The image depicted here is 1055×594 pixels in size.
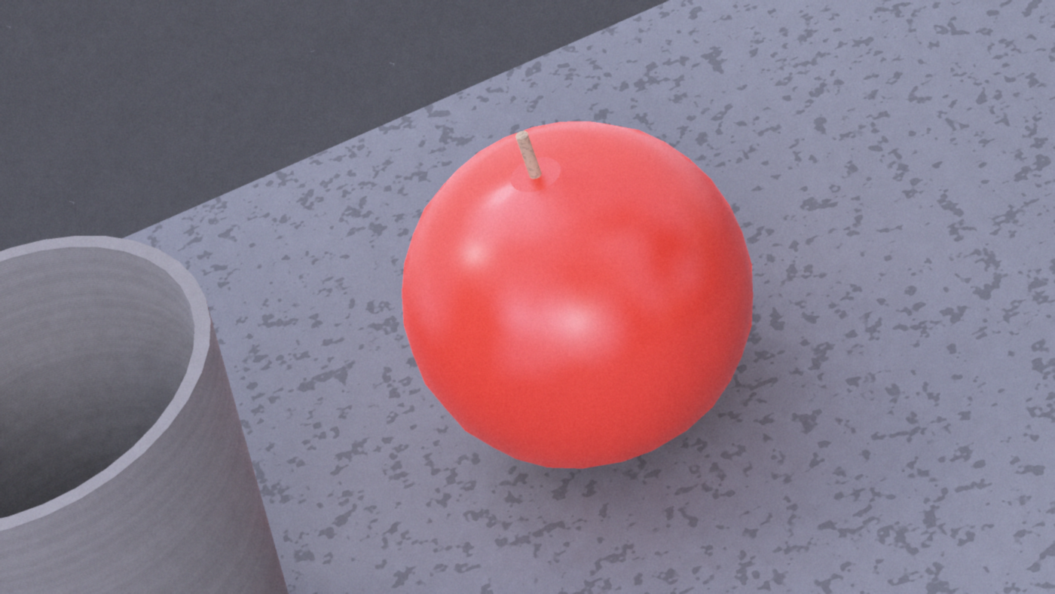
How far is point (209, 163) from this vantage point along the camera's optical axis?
7.553 ft

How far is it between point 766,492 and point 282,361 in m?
0.125

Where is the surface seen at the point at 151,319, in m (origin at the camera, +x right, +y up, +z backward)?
(-0.071, -0.004, -0.554)

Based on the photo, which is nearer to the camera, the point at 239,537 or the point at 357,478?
the point at 239,537

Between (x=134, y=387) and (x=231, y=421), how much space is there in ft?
0.141

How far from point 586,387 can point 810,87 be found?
0.455 feet

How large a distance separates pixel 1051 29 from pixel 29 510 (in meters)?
0.277

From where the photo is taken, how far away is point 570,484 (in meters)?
0.598

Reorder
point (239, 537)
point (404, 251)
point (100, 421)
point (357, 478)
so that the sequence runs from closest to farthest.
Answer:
point (239, 537)
point (100, 421)
point (357, 478)
point (404, 251)

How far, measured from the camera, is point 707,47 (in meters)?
0.692

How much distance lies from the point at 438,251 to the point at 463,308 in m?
0.014

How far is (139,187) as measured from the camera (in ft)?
7.560

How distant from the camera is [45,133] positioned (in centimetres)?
239.1

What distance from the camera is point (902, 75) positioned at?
2.182 ft

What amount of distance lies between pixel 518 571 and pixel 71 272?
0.352ft

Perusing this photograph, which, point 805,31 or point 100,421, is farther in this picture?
point 805,31

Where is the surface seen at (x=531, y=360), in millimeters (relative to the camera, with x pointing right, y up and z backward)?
(1, -12, -559)

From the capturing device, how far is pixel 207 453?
52.1 centimetres

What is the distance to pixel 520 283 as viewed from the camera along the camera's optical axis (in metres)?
0.558

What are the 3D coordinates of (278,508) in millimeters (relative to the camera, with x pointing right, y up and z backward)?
(-52, -44, -616)

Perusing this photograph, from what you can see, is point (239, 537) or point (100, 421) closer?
point (239, 537)

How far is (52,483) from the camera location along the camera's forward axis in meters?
0.581

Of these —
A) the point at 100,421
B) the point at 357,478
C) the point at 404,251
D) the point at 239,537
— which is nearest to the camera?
the point at 239,537
